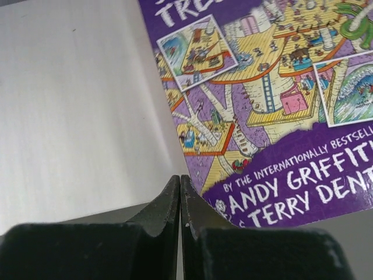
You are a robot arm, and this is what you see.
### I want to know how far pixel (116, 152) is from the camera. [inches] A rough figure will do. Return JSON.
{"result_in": 7}

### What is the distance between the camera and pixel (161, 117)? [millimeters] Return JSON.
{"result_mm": 184}

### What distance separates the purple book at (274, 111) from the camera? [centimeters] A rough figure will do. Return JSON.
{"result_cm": 16}

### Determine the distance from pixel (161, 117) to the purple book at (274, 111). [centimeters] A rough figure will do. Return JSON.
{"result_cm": 9}

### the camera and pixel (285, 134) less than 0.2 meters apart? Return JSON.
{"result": true}

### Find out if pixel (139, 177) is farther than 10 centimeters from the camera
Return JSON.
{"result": true}

